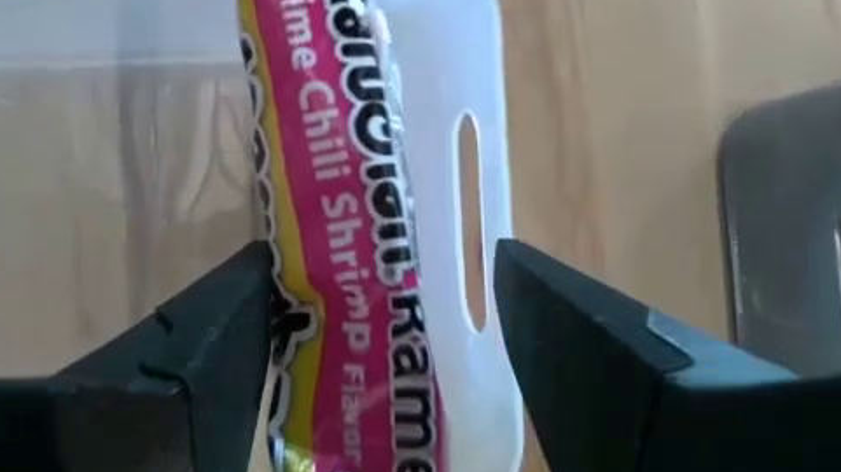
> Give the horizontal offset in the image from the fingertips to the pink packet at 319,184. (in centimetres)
Looks like 1.4 centimetres to the left.
